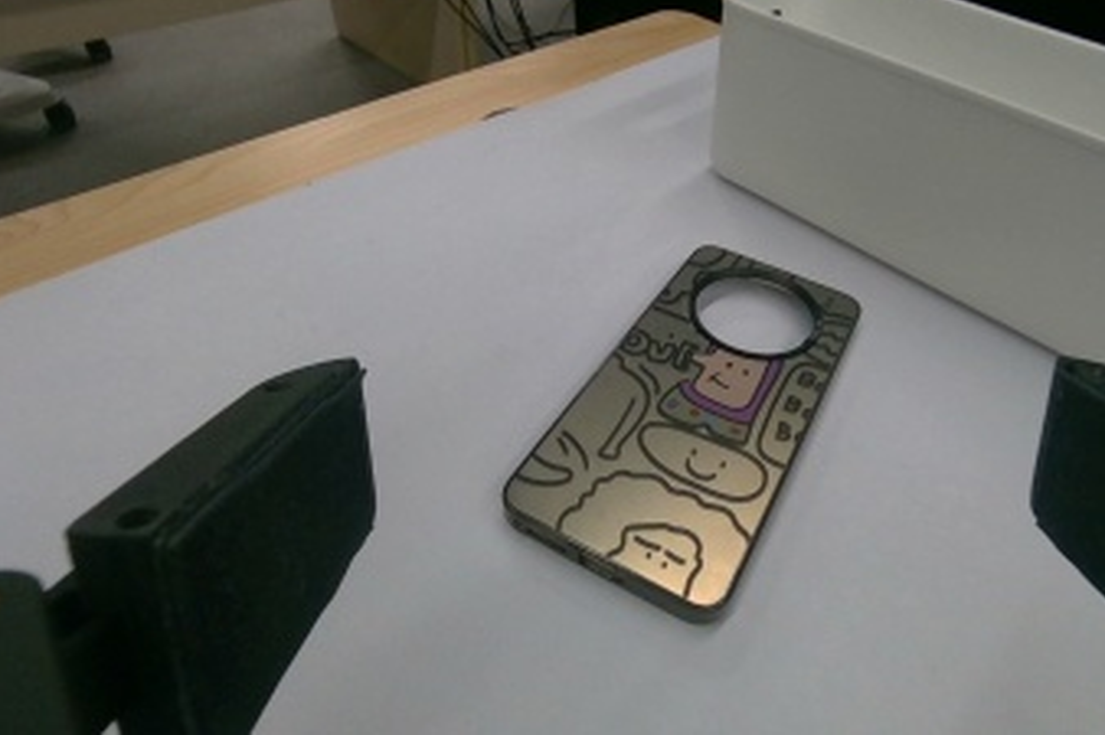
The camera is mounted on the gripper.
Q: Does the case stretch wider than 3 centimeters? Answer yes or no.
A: Yes.
